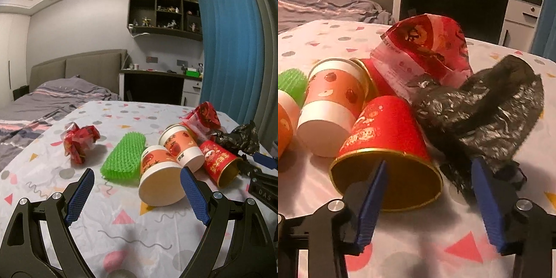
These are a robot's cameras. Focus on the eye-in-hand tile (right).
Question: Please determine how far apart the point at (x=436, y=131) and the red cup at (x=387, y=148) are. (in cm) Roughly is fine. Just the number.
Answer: 4

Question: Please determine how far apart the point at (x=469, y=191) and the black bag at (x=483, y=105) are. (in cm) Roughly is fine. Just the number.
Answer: 8

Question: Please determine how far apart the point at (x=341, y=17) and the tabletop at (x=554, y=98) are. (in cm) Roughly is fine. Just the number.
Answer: 126

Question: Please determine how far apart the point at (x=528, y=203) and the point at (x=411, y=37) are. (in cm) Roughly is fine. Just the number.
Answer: 20

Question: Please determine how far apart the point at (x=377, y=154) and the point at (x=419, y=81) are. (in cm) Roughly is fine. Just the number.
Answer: 9

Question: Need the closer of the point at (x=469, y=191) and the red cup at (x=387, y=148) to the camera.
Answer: red cup at (x=387, y=148)

